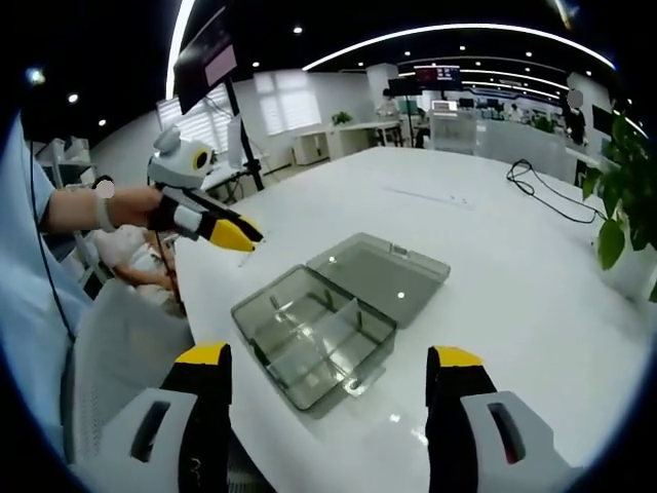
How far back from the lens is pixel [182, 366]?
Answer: 10.0 centimeters.
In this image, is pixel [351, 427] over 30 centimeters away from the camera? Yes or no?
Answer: No.
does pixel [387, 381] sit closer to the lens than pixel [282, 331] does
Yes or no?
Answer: Yes.
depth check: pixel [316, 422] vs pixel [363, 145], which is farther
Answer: Pixel [363, 145].
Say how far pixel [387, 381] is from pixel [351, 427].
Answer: 5.8 centimeters.
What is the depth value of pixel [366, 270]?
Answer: 28.3 centimeters.
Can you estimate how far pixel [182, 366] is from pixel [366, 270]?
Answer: 23.7 centimeters.
